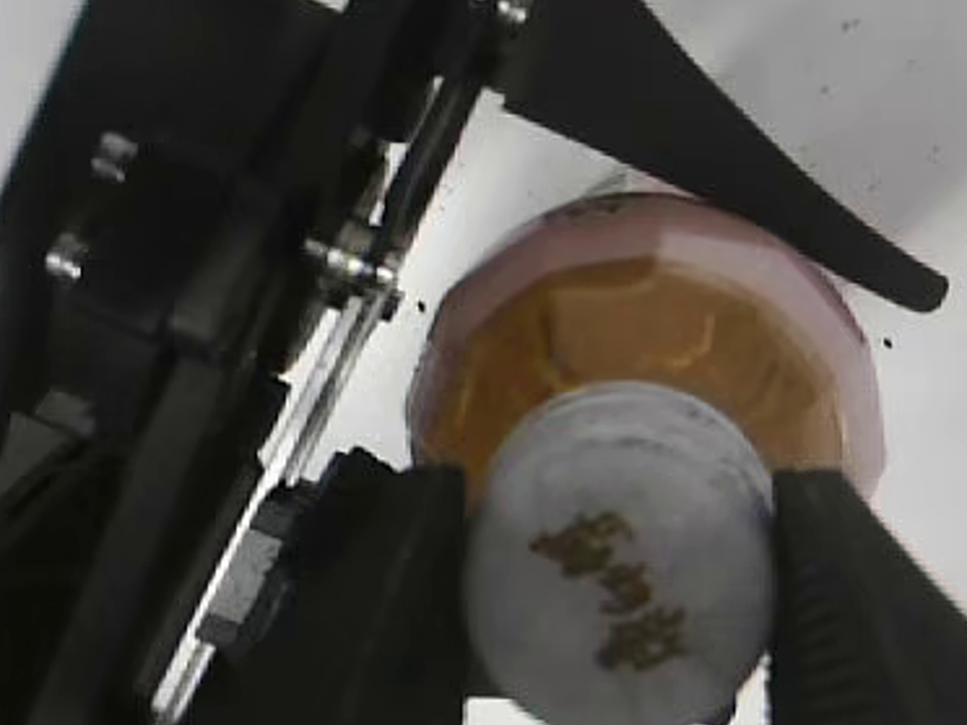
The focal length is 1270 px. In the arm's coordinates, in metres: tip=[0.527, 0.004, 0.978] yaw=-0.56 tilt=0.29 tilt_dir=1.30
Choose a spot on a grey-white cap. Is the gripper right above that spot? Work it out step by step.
Grey-white cap: pixel (617, 572)
Spot straight below the gripper: (626, 569)
Error right in the image ≈ 0.000 m
Error up in the image ≈ 0.004 m
Image right, in the arm's axes = (cos(yaw), sin(yaw)) = (cos(-0.56), sin(-0.56)) = (0.847, -0.531)
Image up, in the arm's axes = (-sin(yaw), cos(yaw)) = (0.531, 0.847)
Move = error right × image right + error up × image up = 0.000 × (0.847, -0.531) + 0.004 × (0.531, 0.847) = (0.002, 0.003) m
New position = tip + move = (0.527, 0.004) + (0.002, 0.003) = (0.529, 0.007) m
Distance to move = √(0.002² + 0.003²) = 0.004 m
Lined up (within 0.02 m)? 0.004 < 0.02, so yes
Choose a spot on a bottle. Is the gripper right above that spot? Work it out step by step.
Bottle: pixel (645, 357)
Spot straight below the gripper: (626, 569)
Error right in the image ≈ 0.000 m
Error up in the image ≈ 0.014 m
Image right, in the arm's axes = (cos(yaw), sin(yaw)) = (cos(-0.56), sin(-0.56)) = (0.847, -0.531)
Image up, in the arm's axes = (-sin(yaw), cos(yaw)) = (0.531, 0.847)
Move = error right × image right + error up × image up = 0.000 × (0.847, -0.531) + 0.014 × (0.531, 0.847) = (0.007, 0.012) m
New position = tip + move = (0.527, 0.004) + (0.007, 0.012) = (0.534, 0.016) m
Distance to move = √(0.007² + 0.012²) = 0.014 m
Lined up (within 0.02 m)? 0.014 < 0.02, so yes
